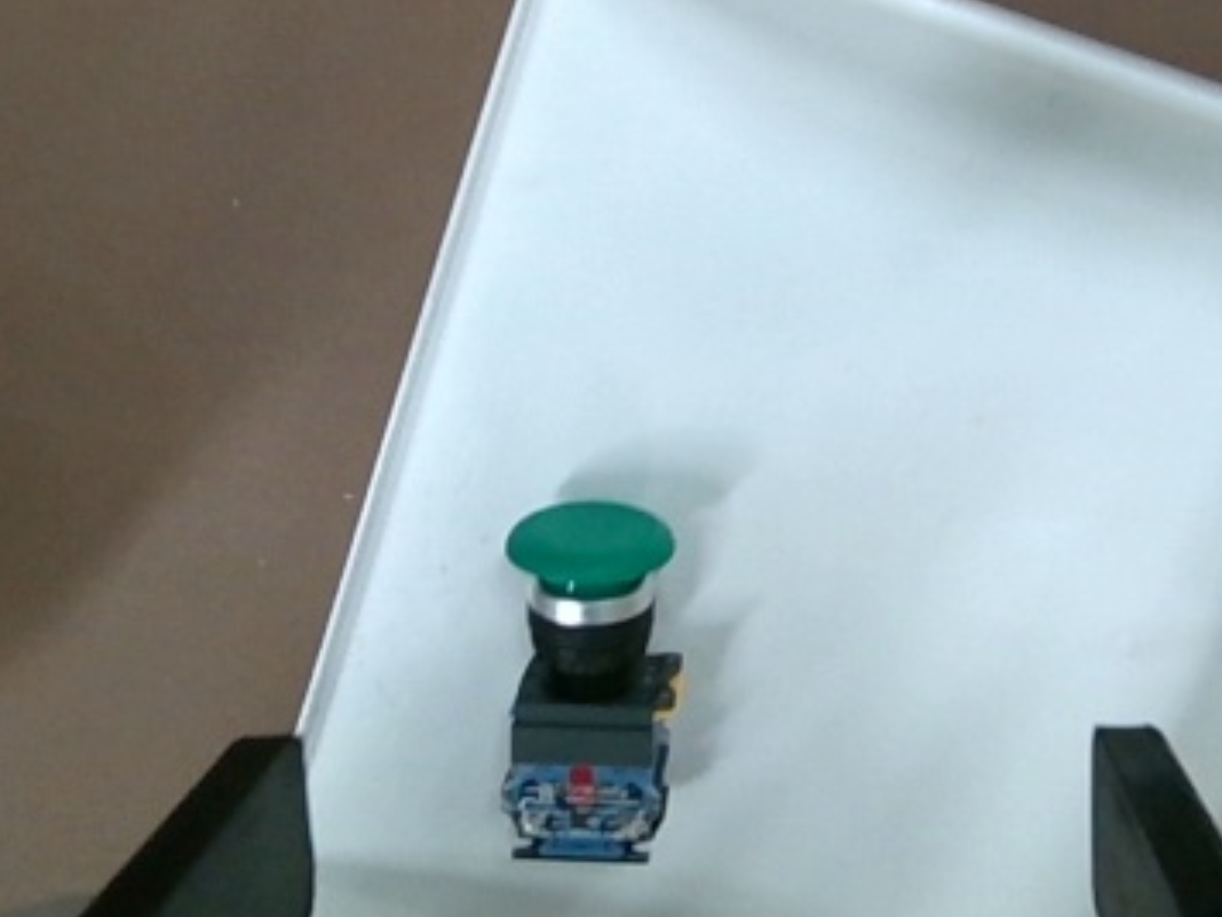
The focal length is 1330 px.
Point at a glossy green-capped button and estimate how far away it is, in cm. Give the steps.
Pixel: (592, 547)
Opposite edges: (506, 551), (674, 551)
Apparent size = 674 - 506 = 168 px
Real size ≈ 3.8 cm
Distance from the camera = focal length · real size / apparent size = 1330 · 3.8 / 168 = 30.1 cm
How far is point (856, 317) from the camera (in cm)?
32.8
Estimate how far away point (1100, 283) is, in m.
0.328
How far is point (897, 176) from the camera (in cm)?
32.4
